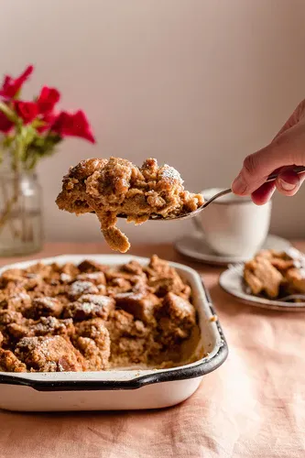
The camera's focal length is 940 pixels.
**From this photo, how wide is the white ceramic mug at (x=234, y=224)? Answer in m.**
0.089 metres

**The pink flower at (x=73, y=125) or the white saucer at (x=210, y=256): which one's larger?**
The white saucer

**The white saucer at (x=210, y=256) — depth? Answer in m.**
1.202 metres

